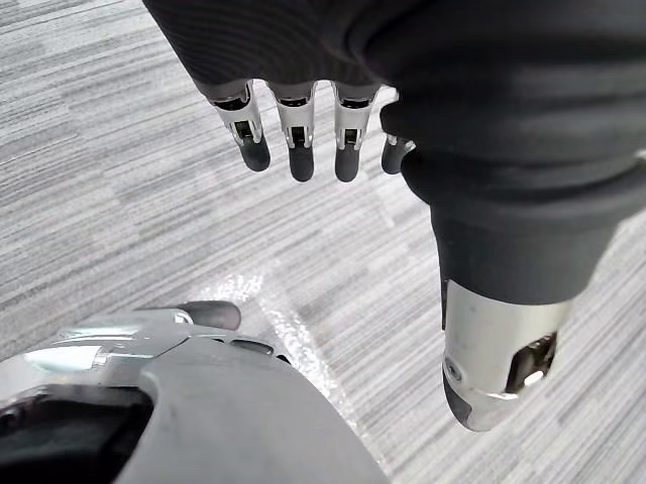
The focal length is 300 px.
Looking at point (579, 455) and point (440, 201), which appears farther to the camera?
point (579, 455)

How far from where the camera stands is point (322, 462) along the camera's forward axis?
0.105 metres

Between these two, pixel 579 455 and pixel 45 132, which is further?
pixel 579 455

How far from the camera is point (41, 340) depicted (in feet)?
1.487

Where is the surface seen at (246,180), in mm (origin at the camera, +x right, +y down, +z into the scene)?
(-157, -128, 564)

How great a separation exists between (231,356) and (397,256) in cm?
50.9

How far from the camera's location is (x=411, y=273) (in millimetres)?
643

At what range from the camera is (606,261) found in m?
0.830

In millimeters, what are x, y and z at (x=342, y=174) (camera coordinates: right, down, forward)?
(7, -51, 205)

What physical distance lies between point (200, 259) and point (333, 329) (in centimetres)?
27.2

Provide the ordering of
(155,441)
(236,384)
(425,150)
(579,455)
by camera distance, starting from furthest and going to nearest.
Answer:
(579,455) > (236,384) > (155,441) > (425,150)

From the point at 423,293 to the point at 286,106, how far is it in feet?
1.856

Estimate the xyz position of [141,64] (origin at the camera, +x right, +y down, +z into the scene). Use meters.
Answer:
(-0.338, -0.331, 0.542)

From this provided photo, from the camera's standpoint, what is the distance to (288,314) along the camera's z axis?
554 millimetres

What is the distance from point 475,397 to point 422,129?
0.072 metres

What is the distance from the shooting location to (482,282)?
0.067m

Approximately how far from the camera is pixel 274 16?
7.0cm

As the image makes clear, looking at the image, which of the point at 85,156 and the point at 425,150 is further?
the point at 85,156

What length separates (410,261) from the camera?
64.6 cm

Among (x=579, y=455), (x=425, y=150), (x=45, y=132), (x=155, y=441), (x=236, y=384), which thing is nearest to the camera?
(x=425, y=150)

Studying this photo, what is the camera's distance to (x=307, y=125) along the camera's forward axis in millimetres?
171

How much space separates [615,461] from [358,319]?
798 mm

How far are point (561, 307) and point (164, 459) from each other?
0.370ft
